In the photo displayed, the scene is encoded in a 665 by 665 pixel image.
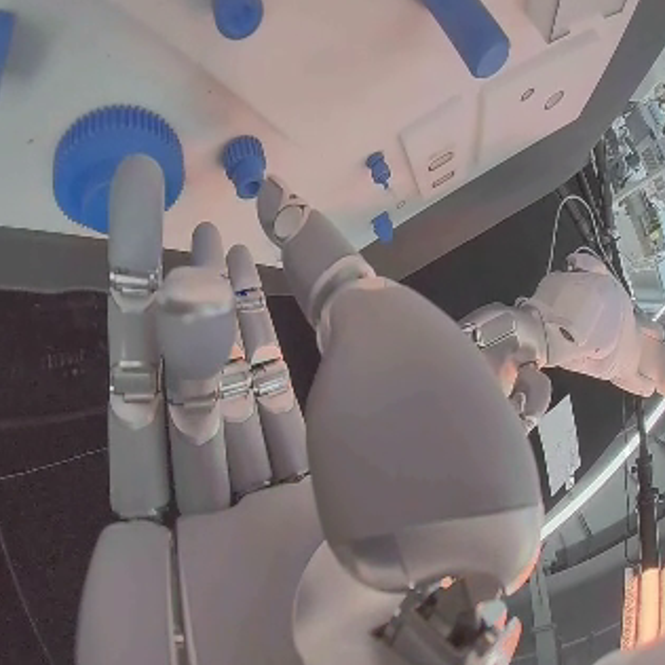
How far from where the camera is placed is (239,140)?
12.8 centimetres

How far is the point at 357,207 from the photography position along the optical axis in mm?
270

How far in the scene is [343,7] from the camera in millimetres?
83

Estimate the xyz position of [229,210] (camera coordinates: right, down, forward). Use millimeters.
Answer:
(-74, -70, 188)

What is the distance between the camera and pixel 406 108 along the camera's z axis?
0.159 metres

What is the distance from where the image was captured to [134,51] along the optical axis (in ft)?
0.219

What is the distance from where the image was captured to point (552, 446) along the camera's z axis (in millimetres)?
985

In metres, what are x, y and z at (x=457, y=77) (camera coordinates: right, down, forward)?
(0.080, -0.128, 0.142)

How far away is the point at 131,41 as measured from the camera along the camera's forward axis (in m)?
0.063

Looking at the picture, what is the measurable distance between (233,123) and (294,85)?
34 mm

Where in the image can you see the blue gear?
[112,165]

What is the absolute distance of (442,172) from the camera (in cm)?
26.4

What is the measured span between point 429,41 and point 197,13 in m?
0.111

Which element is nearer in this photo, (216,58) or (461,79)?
(216,58)

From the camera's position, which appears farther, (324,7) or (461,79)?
(461,79)

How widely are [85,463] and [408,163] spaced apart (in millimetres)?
728

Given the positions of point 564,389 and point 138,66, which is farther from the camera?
point 564,389

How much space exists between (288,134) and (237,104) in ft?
0.126
